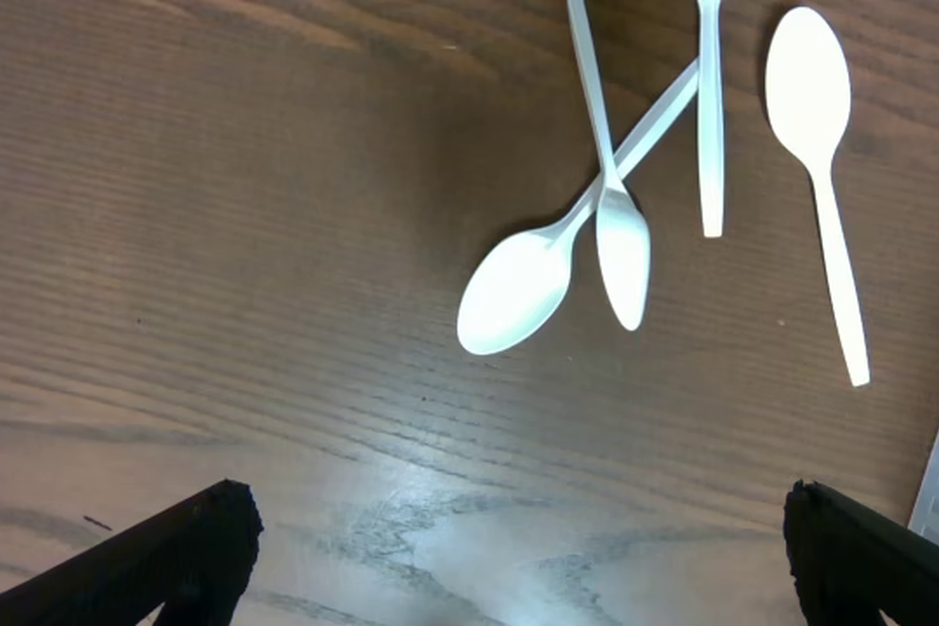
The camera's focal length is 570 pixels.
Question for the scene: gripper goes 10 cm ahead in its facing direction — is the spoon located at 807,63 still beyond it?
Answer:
yes
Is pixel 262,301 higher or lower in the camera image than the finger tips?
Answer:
Pixel 262,301 is higher in the camera image.
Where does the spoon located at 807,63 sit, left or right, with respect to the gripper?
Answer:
My answer: right.
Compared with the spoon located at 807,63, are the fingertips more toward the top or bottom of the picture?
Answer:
The fingertips are closer to the bottom edge than the spoon located at 807,63.
